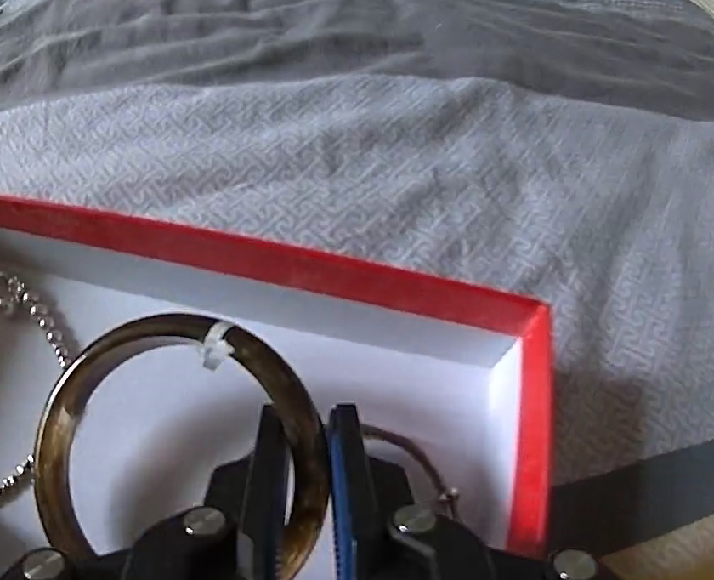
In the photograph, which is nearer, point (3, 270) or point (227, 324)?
point (227, 324)

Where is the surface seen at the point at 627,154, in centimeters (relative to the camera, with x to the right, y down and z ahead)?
(13.1, -6.4, 22.1)

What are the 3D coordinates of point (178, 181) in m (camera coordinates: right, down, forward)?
(-0.065, -0.040, 0.180)

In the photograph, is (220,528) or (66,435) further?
(66,435)

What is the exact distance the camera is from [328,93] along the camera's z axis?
21.5 centimetres

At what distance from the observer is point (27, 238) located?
13.6 centimetres

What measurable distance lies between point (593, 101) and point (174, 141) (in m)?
0.210

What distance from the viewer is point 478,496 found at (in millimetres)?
128

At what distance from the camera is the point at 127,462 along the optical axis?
0.413ft

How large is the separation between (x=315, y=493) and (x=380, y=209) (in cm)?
10.3

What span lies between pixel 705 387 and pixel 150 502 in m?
0.176

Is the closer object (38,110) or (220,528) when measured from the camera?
(220,528)

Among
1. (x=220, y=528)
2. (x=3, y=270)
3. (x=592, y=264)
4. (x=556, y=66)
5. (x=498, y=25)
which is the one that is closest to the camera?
(x=220, y=528)

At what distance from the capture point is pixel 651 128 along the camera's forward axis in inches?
9.42

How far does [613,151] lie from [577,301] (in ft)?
0.325

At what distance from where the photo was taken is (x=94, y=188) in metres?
0.177

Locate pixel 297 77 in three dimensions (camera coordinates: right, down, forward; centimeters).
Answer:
(-2.6, -9.7, 22.4)

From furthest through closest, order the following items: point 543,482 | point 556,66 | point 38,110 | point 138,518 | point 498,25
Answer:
point 498,25
point 556,66
point 38,110
point 138,518
point 543,482

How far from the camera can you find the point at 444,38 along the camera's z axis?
0.873ft

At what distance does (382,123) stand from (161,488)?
0.158 m

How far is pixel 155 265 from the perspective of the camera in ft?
0.445

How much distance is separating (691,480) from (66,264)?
20.4cm

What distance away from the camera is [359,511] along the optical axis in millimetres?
83
